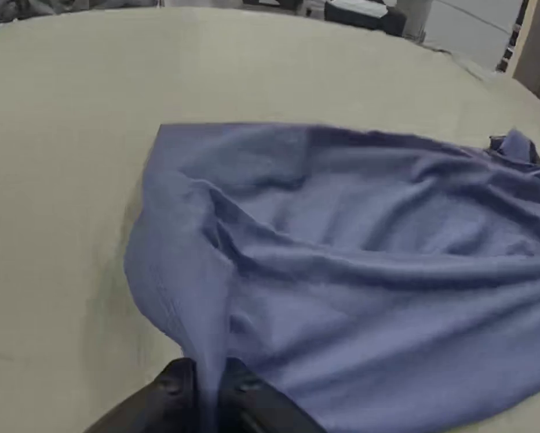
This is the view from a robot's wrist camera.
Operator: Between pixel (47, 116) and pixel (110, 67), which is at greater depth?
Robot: pixel (110, 67)
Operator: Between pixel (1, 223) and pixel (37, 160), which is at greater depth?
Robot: pixel (37, 160)
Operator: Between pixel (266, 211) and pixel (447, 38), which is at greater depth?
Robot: pixel (447, 38)
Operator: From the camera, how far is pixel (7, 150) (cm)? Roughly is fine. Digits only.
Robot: 27
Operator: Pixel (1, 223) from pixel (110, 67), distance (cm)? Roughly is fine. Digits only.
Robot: 32
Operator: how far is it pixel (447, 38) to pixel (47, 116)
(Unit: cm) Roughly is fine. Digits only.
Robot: 346
